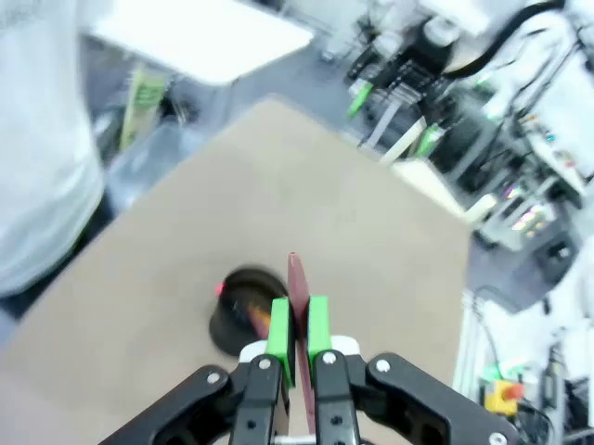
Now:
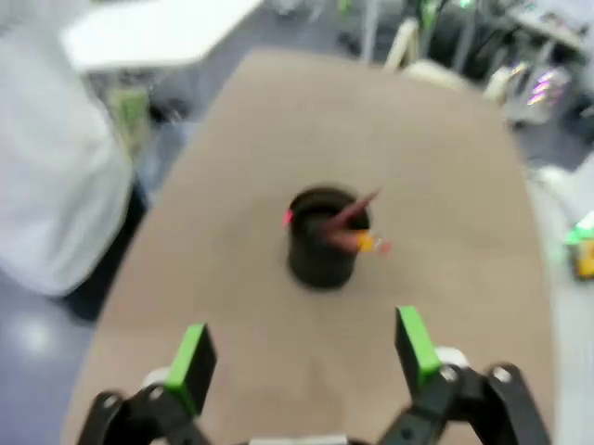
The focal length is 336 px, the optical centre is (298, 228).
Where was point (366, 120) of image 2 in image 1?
[335, 209]
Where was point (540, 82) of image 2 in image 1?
[530, 211]
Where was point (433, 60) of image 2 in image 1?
[434, 161]
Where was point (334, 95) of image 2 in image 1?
[318, 173]
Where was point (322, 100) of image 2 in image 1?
[305, 175]
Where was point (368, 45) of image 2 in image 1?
[383, 123]
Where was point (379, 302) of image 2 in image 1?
hidden
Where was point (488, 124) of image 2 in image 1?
[447, 249]
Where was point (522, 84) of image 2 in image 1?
[511, 209]
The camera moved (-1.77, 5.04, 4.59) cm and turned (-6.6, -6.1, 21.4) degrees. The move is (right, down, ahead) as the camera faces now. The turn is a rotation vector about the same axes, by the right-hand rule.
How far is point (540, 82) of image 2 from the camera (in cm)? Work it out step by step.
In image 1: (530, 211)
Lens distortion: too large to triangulate
Depth by eye ~ 197.4 cm
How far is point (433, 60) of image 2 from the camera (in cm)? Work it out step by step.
In image 1: (434, 161)
Lens distortion: too large to triangulate
Depth by eye ~ 216.6 cm
